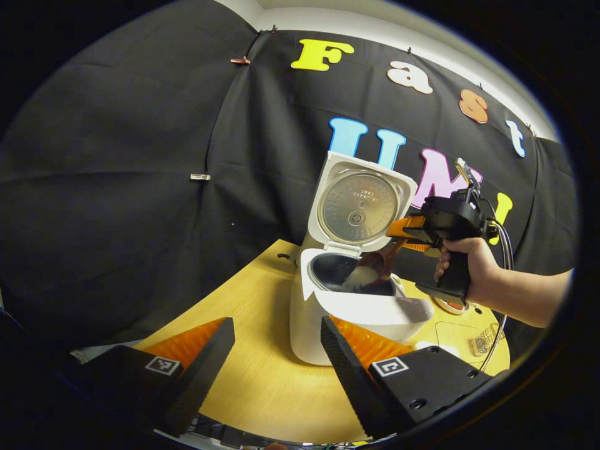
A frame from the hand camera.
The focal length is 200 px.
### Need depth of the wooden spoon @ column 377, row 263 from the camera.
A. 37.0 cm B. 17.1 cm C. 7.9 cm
A

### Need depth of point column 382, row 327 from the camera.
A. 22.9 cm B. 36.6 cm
A

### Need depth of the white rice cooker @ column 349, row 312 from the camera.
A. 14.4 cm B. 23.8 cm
B

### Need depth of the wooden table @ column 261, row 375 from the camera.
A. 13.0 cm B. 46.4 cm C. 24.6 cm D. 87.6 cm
C

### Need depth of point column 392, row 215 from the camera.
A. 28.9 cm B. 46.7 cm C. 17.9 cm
B

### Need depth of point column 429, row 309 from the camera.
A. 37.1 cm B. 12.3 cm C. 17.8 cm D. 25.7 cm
D

